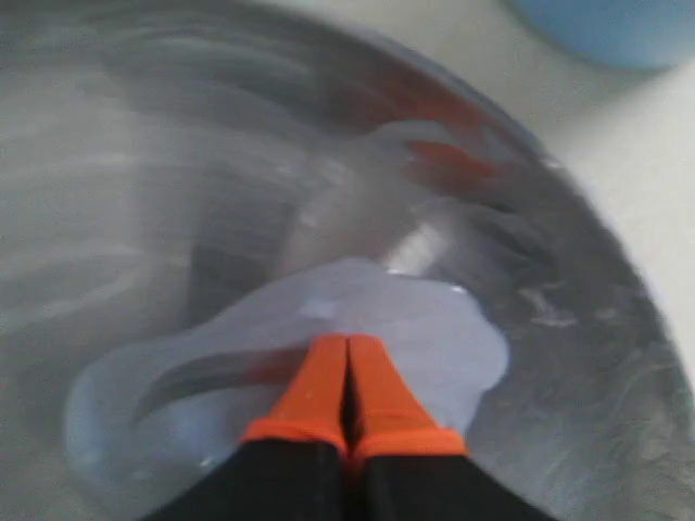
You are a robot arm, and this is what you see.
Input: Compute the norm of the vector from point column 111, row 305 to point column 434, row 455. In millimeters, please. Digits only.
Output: 80
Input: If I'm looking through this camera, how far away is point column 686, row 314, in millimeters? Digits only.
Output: 146
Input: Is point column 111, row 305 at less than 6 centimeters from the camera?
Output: No.
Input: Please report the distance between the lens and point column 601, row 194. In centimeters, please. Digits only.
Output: 13.9
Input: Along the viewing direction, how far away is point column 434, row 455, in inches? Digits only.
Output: 2.9
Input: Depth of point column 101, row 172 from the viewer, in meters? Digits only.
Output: 0.116
